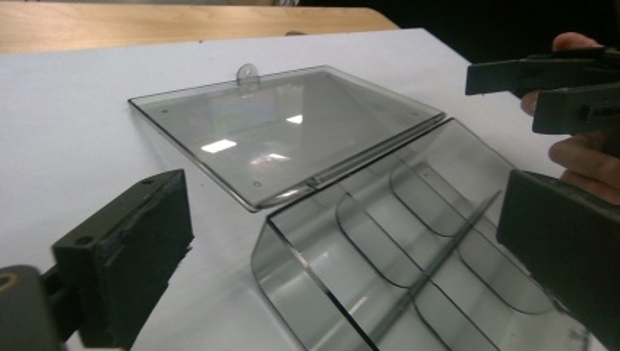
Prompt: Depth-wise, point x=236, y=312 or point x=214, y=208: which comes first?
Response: Point x=236, y=312.

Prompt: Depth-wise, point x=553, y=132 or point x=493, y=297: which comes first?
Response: Point x=553, y=132.

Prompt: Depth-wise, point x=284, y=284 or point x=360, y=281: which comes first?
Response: Point x=284, y=284.

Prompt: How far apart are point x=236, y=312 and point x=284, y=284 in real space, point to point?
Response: 1 inch.

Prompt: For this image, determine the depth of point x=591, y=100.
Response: 6 inches.

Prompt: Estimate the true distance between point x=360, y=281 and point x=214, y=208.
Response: 3 inches.

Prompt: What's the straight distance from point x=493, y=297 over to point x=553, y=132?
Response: 4 inches.

